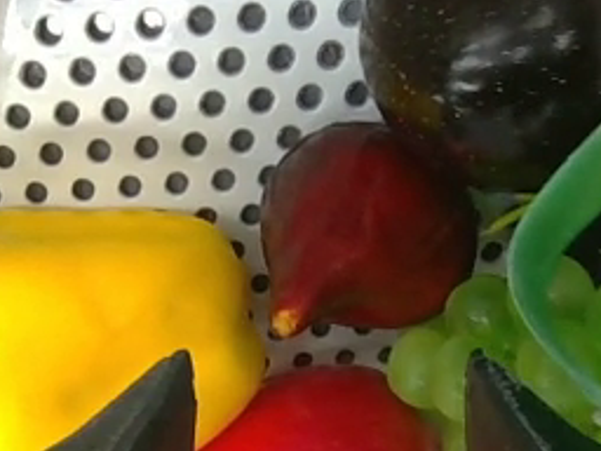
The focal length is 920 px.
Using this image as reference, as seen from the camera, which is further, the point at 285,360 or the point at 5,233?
the point at 285,360

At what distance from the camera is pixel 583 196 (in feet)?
0.564

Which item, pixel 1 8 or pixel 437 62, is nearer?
pixel 437 62

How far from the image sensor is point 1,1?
0.718 feet

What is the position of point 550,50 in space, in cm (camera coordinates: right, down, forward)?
(4.6, -3.2, 16.7)

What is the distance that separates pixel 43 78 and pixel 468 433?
0.476 feet

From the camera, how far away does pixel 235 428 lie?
0.217 meters

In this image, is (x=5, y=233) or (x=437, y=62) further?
(x=5, y=233)

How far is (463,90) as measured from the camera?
0.565ft

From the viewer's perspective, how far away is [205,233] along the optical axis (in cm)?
22.2

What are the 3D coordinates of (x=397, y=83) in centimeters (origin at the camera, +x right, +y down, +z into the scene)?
(1.9, -2.8, 18.0)

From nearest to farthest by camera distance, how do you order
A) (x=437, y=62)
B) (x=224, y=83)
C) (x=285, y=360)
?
(x=437, y=62) → (x=224, y=83) → (x=285, y=360)

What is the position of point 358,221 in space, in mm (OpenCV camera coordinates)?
(12, -1, 196)

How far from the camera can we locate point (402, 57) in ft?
0.583

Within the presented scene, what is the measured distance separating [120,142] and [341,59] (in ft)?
0.195

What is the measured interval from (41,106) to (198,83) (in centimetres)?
4.0

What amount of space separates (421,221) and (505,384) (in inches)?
3.03

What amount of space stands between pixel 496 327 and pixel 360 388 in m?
0.045

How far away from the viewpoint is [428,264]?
201 millimetres

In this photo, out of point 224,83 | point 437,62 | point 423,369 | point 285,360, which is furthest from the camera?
point 285,360

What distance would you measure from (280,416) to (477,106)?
0.291 feet

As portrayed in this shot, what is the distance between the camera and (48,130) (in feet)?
0.767

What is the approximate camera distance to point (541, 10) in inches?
6.55
